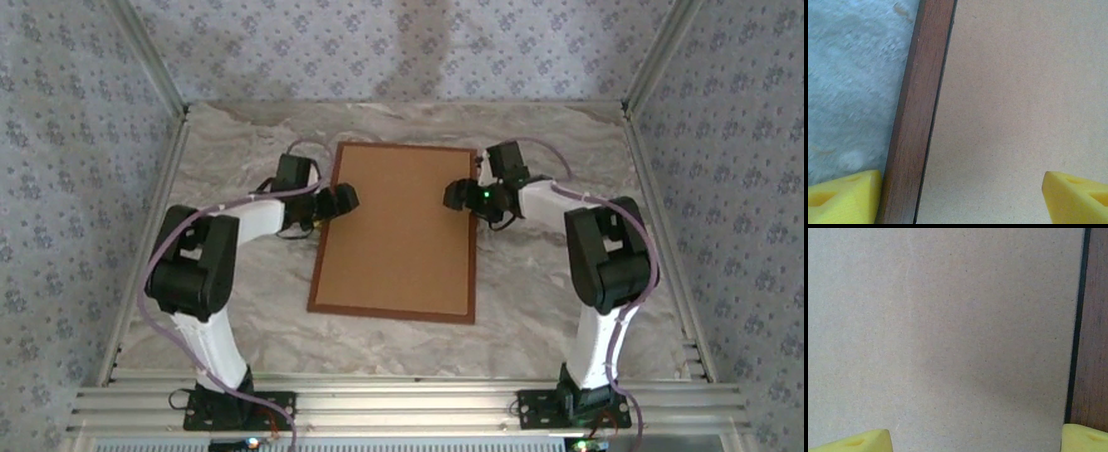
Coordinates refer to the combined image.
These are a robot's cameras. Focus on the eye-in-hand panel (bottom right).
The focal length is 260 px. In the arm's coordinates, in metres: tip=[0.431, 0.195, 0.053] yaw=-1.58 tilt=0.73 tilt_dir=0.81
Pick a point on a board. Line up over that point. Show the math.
Board: at (925, 310)
Spot straight below the gripper: (1009, 420)
Error right in the picture ≈ -0.052 m
Error up in the picture ≈ 0.057 m
Picture right, in the arm's axes = (cos(yaw), sin(yaw)) = (cos(-1.58), sin(-1.58)) = (-0.009, -1.000)
Picture up, in the arm's axes = (-sin(yaw), cos(yaw)) = (1.000, -0.009)
Move = error right · picture right + error up · picture up = -0.052 · (-0.009, -1.000) + 0.057 · (1.000, -0.009) = (0.057, 0.051) m
Target = tip + move = (0.431, 0.195) + (0.057, 0.051) = (0.488, 0.246) m
Distance to move = √(0.057² + 0.051²) = 0.076 m
Lined up before moving (within 0.02 m)? 0.076 ≥ 0.02, so no
